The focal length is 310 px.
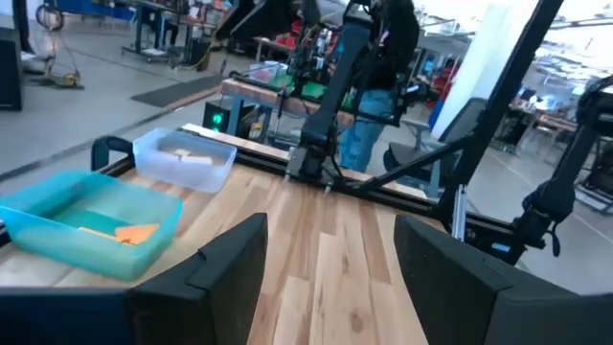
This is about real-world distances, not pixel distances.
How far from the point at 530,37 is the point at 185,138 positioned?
77.0cm

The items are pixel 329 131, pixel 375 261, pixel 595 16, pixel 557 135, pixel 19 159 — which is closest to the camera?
pixel 375 261

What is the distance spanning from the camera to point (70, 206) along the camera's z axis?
477 mm

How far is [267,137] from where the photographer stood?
109.01 inches

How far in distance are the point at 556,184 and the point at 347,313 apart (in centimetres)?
66.8

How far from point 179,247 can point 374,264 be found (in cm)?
33.4

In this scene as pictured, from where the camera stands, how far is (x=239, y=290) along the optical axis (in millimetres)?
73

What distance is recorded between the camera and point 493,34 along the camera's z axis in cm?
338.3

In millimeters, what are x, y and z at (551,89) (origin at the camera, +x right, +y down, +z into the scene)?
(3545, -1253, 4479)

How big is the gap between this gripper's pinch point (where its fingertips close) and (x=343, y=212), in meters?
0.607

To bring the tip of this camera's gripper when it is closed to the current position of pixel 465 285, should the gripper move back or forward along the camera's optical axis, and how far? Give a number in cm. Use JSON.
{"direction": "back", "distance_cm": 4.0}

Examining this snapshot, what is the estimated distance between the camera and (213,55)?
600.4 centimetres

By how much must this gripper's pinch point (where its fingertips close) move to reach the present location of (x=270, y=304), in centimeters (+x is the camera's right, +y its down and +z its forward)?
(-6.2, 15.6, 31.2)

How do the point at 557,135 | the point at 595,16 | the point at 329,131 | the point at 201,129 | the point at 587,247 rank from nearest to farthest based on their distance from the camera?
the point at 329,131 → the point at 201,129 → the point at 587,247 → the point at 595,16 → the point at 557,135

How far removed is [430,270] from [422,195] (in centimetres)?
87.8

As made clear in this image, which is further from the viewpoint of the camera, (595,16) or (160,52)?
(160,52)

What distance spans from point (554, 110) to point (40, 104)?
21.291ft

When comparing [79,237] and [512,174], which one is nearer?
[79,237]

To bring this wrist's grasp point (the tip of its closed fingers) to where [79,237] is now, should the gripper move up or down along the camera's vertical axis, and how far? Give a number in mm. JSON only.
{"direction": "down", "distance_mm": 54}

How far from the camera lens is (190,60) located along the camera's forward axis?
5.646m

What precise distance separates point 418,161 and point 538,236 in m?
0.390

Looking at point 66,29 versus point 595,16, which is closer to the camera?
point 595,16

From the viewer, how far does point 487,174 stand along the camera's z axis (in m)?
4.340

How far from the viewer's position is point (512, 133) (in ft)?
16.563

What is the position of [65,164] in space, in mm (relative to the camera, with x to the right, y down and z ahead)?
(-1774, -81, 2240)

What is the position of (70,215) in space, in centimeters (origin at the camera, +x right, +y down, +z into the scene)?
(-36.1, 6.0, 46.5)

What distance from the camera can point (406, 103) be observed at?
1769 mm
